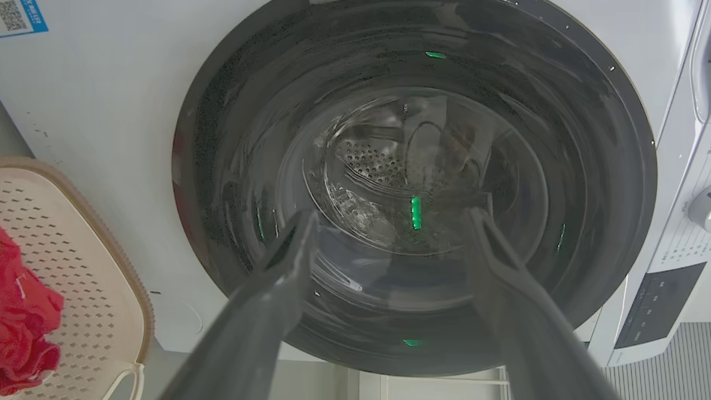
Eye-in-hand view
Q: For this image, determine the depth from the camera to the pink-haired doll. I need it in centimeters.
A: Can't see any pink-haired doll.
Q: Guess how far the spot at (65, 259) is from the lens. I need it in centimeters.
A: 47.5
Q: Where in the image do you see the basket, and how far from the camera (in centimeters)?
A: (94, 299), 50.2cm
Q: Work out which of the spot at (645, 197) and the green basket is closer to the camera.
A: Not in this picture.
